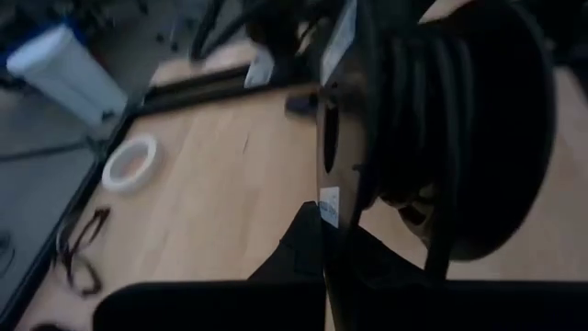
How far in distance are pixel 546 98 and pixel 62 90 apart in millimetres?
2716

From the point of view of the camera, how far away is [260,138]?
467mm

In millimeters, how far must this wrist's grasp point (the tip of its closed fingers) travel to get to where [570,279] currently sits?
260

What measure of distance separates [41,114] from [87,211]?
3.236 meters

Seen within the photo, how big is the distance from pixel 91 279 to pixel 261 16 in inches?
17.23

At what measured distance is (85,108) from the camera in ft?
7.454

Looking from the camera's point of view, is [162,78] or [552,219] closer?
[552,219]

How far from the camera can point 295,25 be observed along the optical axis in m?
0.428

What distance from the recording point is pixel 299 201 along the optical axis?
0.374 m

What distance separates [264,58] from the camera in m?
0.547

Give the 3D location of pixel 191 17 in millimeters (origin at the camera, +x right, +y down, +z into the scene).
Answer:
(-973, -1410, 2752)

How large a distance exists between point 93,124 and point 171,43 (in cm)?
100.1

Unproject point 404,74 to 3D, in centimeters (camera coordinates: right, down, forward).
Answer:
(2.7, -2.3, 7.2)

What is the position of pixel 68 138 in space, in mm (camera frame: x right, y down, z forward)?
(-1875, -245, 2423)

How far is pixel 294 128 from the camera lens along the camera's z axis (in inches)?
17.86

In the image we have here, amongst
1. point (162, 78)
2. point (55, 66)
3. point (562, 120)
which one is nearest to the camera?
point (562, 120)

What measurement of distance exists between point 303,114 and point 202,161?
0.180m

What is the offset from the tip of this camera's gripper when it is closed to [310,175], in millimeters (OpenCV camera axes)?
(10, -10, 281)

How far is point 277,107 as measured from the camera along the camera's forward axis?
0.496 meters

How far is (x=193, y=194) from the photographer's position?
44.8cm

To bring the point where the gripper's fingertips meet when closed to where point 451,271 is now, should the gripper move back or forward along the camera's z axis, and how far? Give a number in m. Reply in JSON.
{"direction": "forward", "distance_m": 0.164}

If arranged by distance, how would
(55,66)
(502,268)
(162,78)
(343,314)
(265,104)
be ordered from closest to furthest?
1. (343,314)
2. (502,268)
3. (265,104)
4. (162,78)
5. (55,66)

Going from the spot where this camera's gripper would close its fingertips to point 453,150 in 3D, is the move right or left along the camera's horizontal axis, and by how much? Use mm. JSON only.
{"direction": "right", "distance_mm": 28}

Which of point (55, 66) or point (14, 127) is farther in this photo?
point (14, 127)

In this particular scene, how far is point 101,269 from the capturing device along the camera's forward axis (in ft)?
1.391

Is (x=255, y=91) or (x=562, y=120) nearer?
(x=562, y=120)

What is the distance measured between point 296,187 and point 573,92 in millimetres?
336
